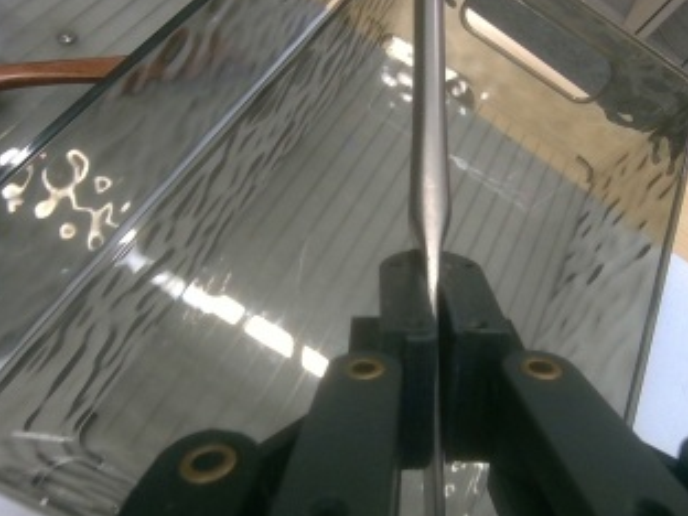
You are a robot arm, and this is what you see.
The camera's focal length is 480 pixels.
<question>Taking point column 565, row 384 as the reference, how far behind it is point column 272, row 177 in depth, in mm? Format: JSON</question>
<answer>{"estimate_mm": 163}</answer>
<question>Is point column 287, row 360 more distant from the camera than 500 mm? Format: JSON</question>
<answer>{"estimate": false}</answer>
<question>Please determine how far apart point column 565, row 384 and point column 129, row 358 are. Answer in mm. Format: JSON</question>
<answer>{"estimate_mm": 164}</answer>
